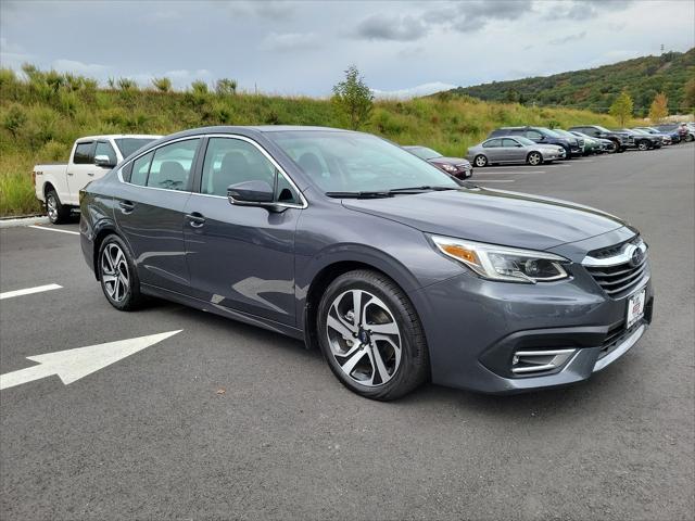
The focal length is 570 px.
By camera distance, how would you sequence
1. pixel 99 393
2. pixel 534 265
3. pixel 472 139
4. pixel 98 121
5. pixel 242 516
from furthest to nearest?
pixel 472 139
pixel 98 121
pixel 99 393
pixel 534 265
pixel 242 516

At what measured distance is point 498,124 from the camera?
4197cm

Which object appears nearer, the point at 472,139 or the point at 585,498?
the point at 585,498

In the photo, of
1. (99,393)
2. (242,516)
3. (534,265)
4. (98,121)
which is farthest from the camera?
(98,121)

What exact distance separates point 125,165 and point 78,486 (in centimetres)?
332

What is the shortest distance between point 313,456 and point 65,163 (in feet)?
36.6

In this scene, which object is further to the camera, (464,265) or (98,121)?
(98,121)

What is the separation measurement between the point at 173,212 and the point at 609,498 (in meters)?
3.39

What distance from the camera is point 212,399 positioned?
3.36m

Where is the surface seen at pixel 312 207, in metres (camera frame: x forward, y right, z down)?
(3.44, -0.21, -0.32)

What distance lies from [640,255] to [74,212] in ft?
37.4

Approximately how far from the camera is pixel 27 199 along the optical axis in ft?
42.7

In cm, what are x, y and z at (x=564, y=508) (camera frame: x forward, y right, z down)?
(229, 87, 100)

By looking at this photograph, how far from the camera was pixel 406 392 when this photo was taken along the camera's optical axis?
3.10 m

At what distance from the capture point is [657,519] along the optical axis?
7.22 feet

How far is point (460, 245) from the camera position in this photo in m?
2.84

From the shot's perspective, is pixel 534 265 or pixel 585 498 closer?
pixel 585 498

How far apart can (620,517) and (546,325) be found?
0.85 m

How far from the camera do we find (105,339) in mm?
4480

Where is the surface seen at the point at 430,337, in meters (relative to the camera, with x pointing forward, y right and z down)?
(2.91, 0.43, 0.39)

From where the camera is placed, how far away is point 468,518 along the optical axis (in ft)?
7.37

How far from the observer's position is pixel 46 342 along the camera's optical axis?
447cm

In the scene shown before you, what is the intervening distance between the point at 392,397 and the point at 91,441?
1.59 m
